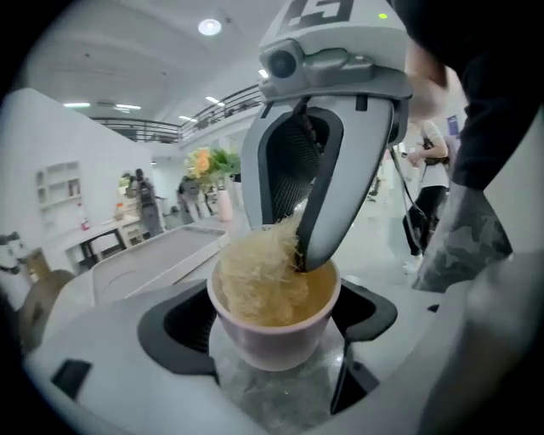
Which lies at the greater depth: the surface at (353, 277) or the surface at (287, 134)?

The surface at (353, 277)

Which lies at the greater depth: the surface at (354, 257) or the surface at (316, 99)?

The surface at (354, 257)

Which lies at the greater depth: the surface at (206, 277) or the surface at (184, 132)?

The surface at (184, 132)

